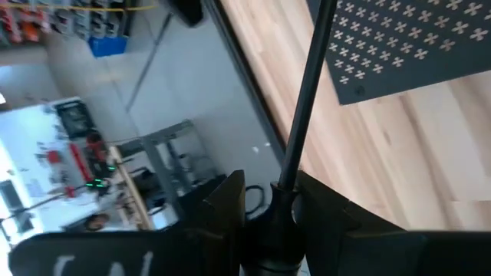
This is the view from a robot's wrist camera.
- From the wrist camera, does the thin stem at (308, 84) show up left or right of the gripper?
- right
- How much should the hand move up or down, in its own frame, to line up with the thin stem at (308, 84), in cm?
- 4.4 cm up
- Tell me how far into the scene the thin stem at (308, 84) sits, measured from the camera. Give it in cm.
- approximately 8.5 cm
